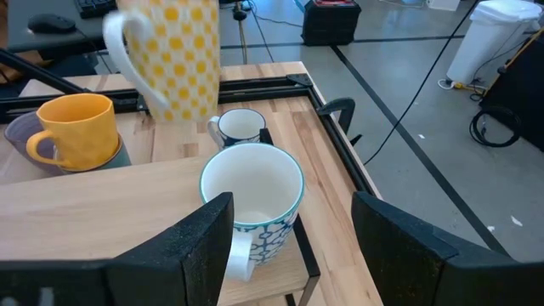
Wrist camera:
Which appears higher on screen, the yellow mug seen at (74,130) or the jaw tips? the yellow mug seen at (74,130)
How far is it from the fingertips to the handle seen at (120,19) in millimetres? 176 mm
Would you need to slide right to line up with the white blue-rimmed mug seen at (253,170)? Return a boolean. false
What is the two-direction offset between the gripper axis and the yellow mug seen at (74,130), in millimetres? left by 270 mm, down by 42 mm
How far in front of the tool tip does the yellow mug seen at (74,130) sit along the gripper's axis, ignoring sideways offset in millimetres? 254 mm
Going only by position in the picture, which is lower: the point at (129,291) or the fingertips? the point at (129,291)
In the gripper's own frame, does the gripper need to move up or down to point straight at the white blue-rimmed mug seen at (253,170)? down
